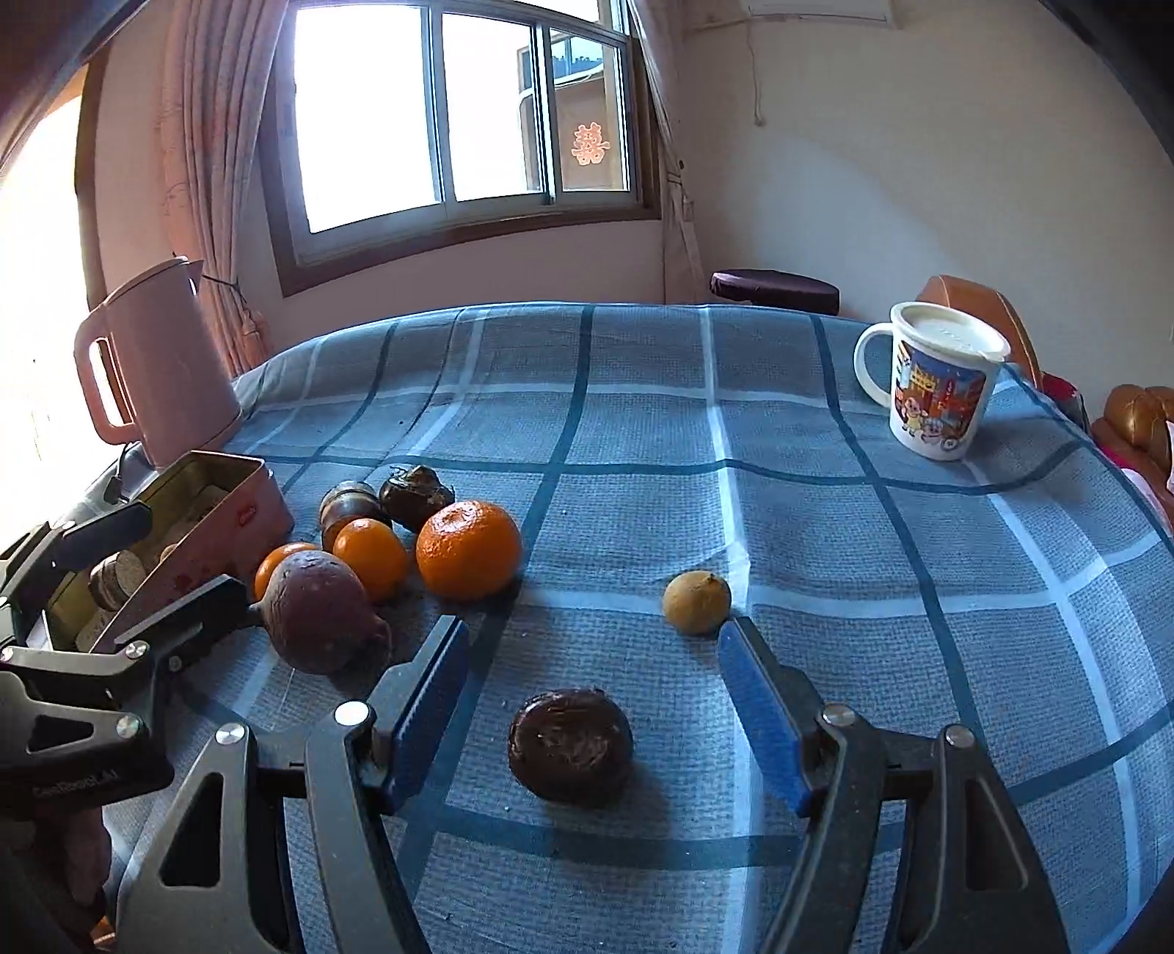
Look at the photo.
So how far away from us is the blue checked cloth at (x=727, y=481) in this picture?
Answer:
243 mm.
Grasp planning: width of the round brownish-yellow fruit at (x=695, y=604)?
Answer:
27 mm.
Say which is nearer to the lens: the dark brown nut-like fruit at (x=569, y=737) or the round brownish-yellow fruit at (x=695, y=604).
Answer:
The dark brown nut-like fruit.
